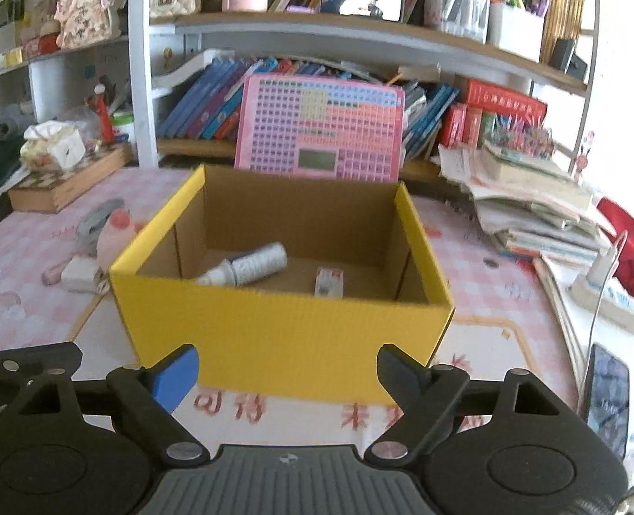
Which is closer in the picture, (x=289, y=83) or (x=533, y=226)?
(x=533, y=226)

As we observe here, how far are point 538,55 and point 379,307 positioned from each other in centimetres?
64.9

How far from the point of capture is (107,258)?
0.339 meters

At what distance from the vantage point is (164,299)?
0.732 feet

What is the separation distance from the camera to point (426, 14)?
541 millimetres

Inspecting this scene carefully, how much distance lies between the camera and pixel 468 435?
0.189 ft

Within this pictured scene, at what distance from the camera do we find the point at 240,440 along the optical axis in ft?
0.800

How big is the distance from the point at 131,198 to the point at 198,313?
1.457ft

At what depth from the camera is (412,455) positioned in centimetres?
5.4

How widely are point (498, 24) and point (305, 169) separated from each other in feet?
1.604

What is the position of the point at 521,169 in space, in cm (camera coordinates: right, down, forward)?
(35.6, -15.3, 51.8)

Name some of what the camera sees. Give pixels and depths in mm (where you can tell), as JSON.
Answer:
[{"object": "power strip", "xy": [610, 294]}, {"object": "small white packet", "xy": [329, 281], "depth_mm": 396}, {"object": "white bottle", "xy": [251, 264], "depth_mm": 386}, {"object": "phone", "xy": [606, 395]}, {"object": "pink plush toy", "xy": [116, 231], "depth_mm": 340}, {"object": "white charger block", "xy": [81, 276], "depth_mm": 343}]

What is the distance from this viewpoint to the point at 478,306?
41.3cm

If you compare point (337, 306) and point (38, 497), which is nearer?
point (38, 497)

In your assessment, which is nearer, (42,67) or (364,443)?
(364,443)

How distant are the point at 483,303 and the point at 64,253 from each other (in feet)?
1.926

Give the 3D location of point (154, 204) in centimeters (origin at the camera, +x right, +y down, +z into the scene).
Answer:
(-27.7, -9.4, 55.2)

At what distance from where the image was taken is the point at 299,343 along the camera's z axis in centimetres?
24.4
